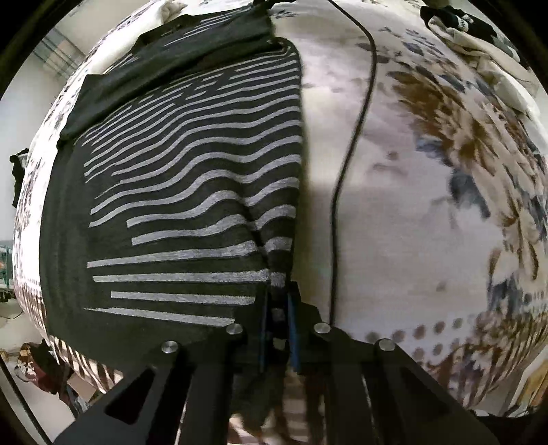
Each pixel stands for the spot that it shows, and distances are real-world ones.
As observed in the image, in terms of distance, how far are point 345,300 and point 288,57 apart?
0.288m

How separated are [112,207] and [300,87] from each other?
0.822 feet

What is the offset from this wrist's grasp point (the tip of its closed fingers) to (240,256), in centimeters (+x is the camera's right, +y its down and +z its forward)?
(-2.5, -1.7, 2.0)

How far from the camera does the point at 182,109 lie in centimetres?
20.2

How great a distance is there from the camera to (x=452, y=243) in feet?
0.464

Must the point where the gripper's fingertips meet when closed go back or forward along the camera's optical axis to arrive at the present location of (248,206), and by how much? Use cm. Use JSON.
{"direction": "forward", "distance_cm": 3.0}

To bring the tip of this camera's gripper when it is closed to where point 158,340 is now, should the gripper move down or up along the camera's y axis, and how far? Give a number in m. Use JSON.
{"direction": "down", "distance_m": 0.060}

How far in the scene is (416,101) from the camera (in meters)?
0.172

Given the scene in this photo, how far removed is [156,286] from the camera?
156 millimetres

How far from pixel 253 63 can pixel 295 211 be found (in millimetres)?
214

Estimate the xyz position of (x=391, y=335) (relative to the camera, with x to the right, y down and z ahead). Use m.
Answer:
(0.094, 0.084, 0.137)

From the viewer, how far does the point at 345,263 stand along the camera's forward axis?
0.506ft

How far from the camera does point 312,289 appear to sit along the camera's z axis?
156mm

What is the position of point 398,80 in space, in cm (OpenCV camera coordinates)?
(15.6, -19.3, 18.1)

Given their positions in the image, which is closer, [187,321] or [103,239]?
[187,321]

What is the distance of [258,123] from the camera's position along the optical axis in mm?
179

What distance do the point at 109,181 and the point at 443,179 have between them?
37.5cm

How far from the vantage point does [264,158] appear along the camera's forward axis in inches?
6.62

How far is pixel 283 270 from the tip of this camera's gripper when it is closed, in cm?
1.5

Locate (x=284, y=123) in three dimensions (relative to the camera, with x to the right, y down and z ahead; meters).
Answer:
(0.008, -0.100, 0.175)

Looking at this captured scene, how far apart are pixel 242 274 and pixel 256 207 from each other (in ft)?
0.167

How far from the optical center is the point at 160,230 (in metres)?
0.166

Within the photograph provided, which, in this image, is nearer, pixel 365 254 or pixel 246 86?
pixel 365 254

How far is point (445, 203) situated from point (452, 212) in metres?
0.012
